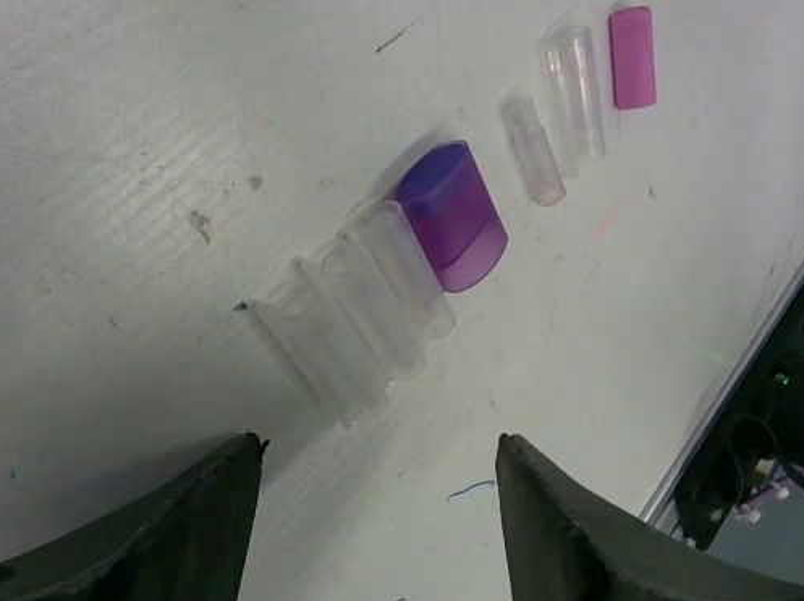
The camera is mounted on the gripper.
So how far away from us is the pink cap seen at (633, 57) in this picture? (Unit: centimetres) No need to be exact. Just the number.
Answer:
21
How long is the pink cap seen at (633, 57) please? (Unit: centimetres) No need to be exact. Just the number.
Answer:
3
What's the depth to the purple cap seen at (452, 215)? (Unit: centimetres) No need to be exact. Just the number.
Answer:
16
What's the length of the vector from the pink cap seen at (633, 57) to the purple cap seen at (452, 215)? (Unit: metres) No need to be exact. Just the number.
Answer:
0.10
